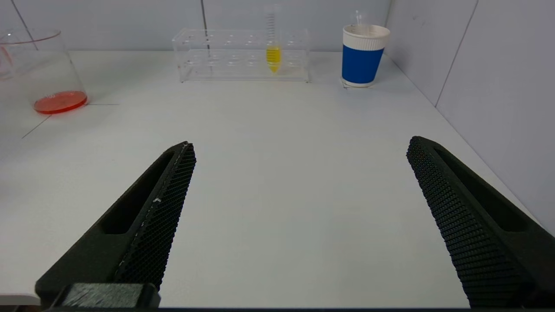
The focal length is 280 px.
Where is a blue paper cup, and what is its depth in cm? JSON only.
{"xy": [365, 37], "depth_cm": 44.1}
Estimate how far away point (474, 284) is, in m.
0.080
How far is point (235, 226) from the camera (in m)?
0.262
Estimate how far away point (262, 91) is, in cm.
48.9
